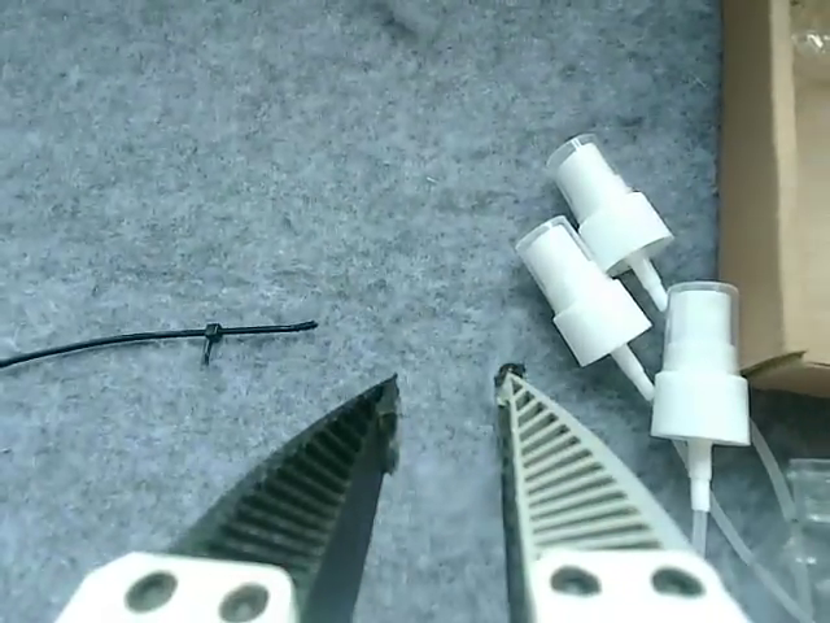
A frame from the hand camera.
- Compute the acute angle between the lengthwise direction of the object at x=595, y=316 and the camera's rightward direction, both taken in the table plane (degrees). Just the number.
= 61
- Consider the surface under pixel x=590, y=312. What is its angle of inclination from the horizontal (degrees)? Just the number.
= 3
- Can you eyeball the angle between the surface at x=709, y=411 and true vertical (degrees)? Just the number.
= 85
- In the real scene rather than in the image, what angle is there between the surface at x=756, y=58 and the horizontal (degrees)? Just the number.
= 87
